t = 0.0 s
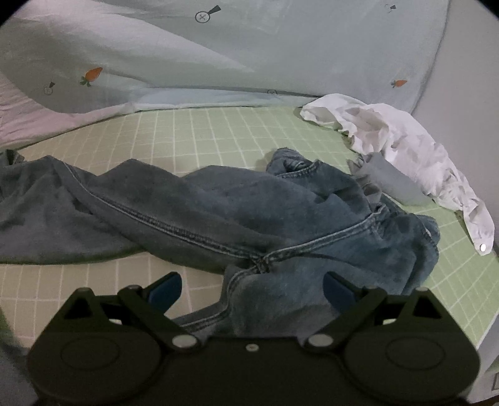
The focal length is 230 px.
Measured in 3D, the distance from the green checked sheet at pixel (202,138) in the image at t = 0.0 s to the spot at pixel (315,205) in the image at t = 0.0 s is 26.3 centimeters.
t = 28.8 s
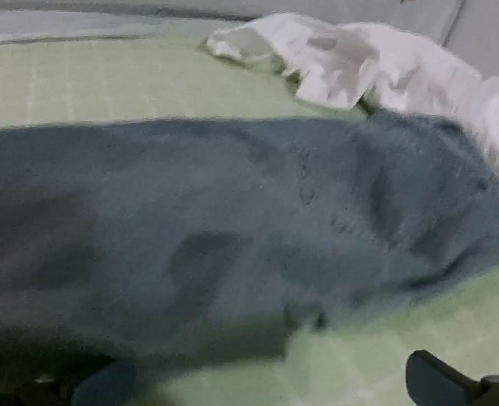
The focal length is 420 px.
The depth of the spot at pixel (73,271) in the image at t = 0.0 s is 20.3 centimeters.
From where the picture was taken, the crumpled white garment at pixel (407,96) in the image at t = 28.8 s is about 52.0 centimeters away.
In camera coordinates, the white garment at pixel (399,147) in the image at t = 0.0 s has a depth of 48.1 centimeters.
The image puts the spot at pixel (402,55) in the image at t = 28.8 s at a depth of 54.3 centimeters.
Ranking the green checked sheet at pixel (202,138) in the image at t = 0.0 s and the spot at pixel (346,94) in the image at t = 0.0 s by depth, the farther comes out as the spot at pixel (346,94) in the image at t = 0.0 s.
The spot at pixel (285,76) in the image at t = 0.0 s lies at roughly 50.0 centimeters from the camera.
